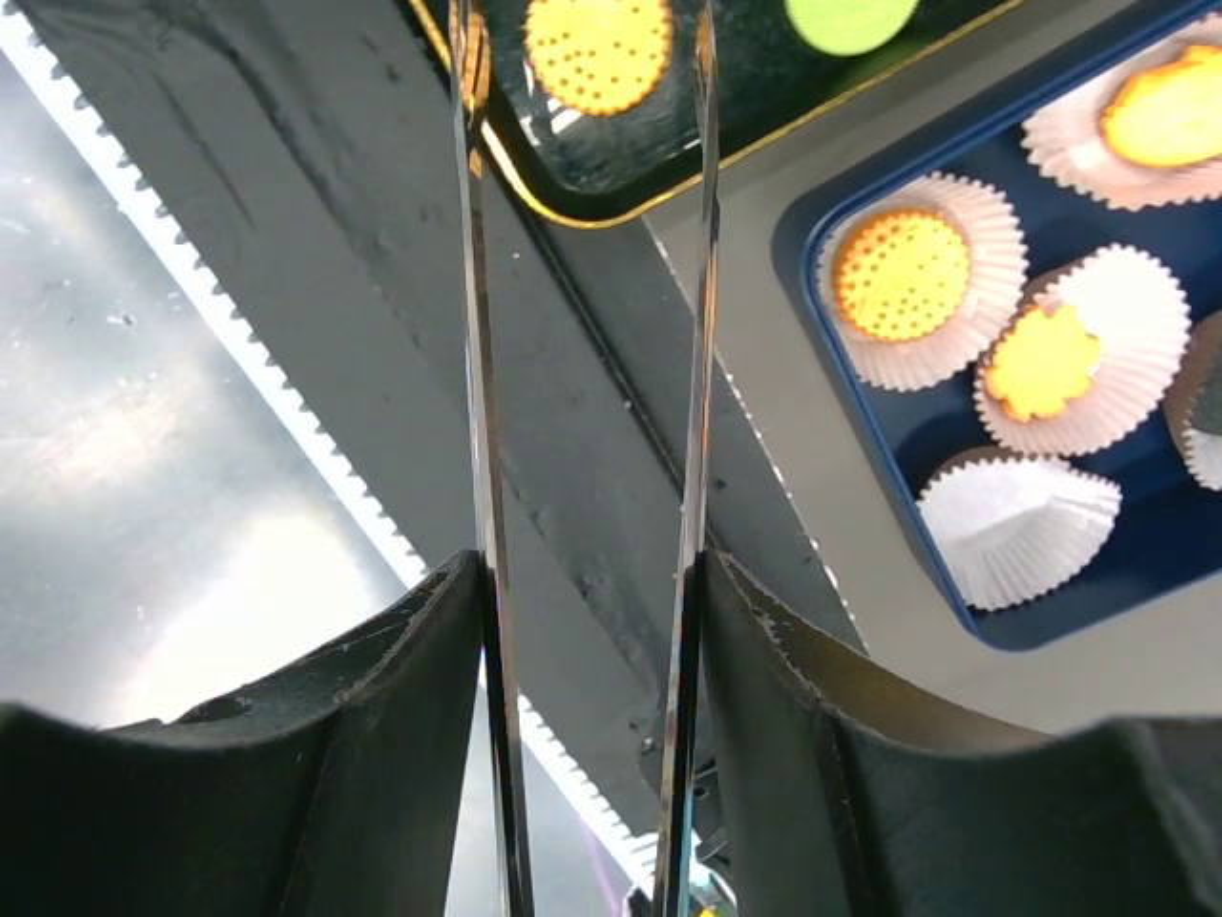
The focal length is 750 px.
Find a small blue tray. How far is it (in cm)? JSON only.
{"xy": [911, 425], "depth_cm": 30.8}
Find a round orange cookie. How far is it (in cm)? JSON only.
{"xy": [596, 48], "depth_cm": 24.6}
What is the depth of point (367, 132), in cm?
26.7
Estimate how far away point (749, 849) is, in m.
0.100
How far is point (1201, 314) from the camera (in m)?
0.287
